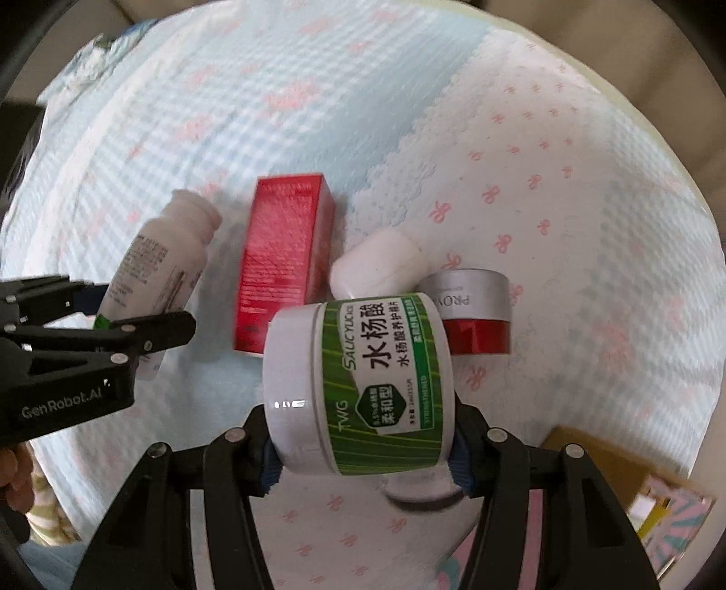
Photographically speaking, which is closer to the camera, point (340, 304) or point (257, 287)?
point (340, 304)

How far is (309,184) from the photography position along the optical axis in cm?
13.7

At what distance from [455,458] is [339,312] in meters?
0.063

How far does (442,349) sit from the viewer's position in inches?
3.23

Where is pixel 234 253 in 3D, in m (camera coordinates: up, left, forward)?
(0.035, 0.085, 0.168)

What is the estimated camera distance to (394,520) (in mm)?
148

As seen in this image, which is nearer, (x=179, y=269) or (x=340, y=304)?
(x=340, y=304)

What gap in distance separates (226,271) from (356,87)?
0.181 m

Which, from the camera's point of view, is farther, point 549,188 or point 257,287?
point 549,188

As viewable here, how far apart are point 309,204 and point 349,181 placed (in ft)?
0.160

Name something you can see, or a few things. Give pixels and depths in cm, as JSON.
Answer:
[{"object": "green jar", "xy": [363, 377], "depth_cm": 7.8}, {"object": "red box", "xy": [282, 268], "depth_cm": 13.4}]

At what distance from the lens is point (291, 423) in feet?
0.245

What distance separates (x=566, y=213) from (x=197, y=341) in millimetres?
282

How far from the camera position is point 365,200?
0.553ft

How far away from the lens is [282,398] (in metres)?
0.076

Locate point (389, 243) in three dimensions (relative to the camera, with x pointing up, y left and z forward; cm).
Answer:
(3.4, -1.4, 14.9)

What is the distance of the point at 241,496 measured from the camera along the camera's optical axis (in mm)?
52

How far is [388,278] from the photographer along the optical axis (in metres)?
0.145
